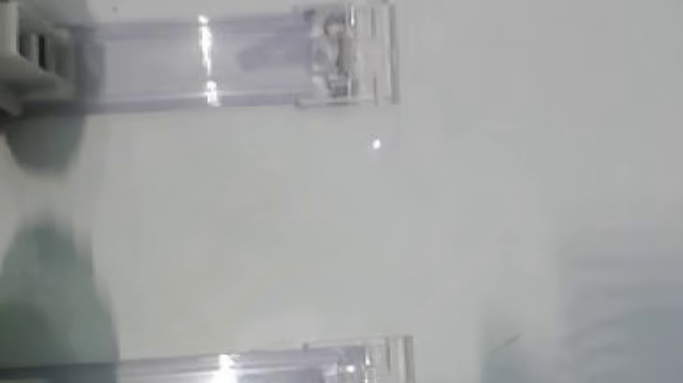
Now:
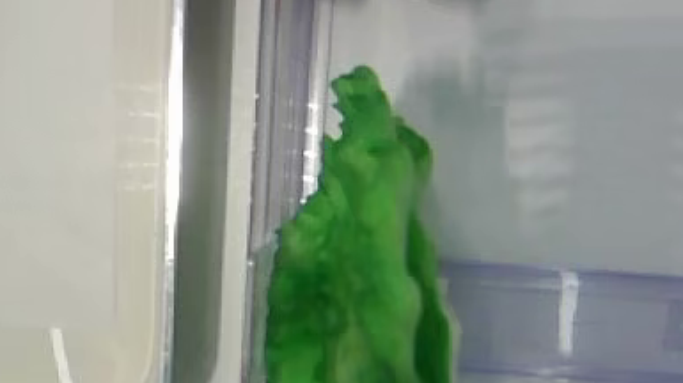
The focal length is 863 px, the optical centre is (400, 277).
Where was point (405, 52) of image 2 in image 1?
[13, 212]
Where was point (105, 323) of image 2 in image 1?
out of view
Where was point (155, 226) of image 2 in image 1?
out of view
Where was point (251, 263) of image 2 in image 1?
out of view
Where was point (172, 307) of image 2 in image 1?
out of view
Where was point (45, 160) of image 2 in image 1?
out of view
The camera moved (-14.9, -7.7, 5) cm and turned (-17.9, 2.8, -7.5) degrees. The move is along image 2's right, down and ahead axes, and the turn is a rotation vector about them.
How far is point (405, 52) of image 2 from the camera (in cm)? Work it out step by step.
Same point in image 1: (13, 212)
Lens distortion: small
Corrected for the turn = (13, 212) rotated by (17.9, -2.8, 7.5) degrees = (-44, -141)
Disparity in x = -44 - 405 = -449 px
Pixels from centre = -44 - 400 = -444 px
Depth = (focal length × move right - pixels from centre × move ahead) / disparity = (863 × (-14.9) - (-444) × 5) / (-449) = (-12858.7 - (-2220)) / (-449) = -10638.7 / (-449) = 23.7 cm
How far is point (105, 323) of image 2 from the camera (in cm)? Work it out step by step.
Same point in image 1: out of view, so can't triangulate
Estimated depth ≈ 25.2 cm
